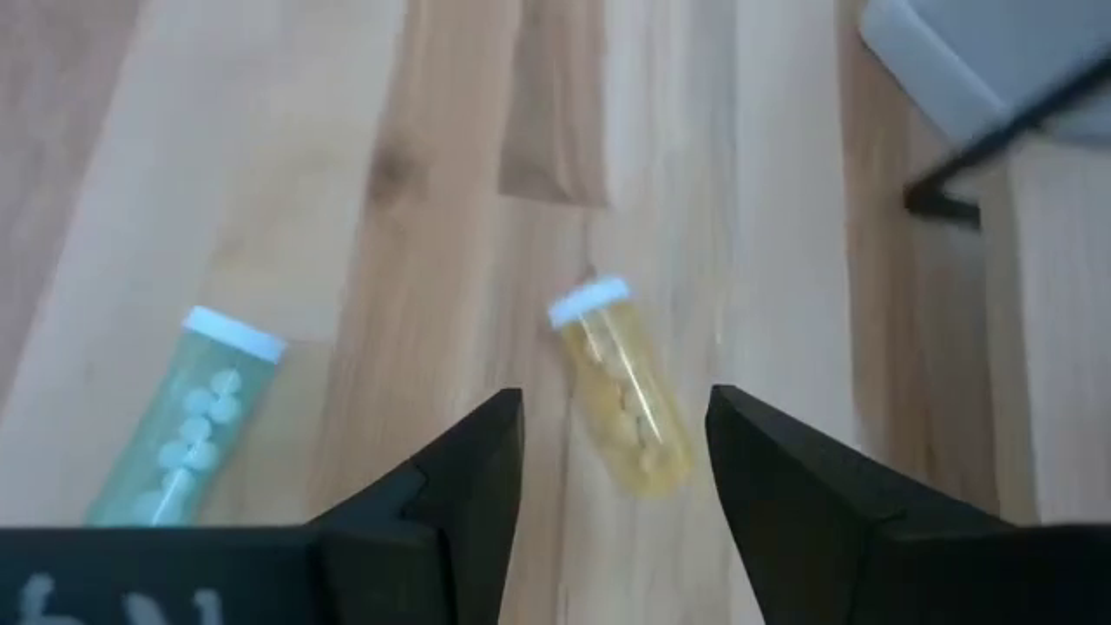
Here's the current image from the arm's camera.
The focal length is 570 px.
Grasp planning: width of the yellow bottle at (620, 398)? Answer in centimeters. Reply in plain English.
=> Side to side, the width of the yellow bottle at (620, 398) is about 2.9cm.
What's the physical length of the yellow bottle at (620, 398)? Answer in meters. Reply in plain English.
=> The overall length of the yellow bottle at (620, 398) works out to 0.072m.
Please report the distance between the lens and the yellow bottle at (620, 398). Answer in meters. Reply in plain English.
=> The range from the camera to the yellow bottle at (620, 398) is 0.185m.
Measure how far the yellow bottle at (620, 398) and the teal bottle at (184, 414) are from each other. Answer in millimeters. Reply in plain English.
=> The yellow bottle at (620, 398) and the teal bottle at (184, 414) sit about 127mm from each other.
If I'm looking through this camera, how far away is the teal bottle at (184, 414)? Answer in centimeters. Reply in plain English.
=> The teal bottle at (184, 414) sits 15.5cm from the camera.
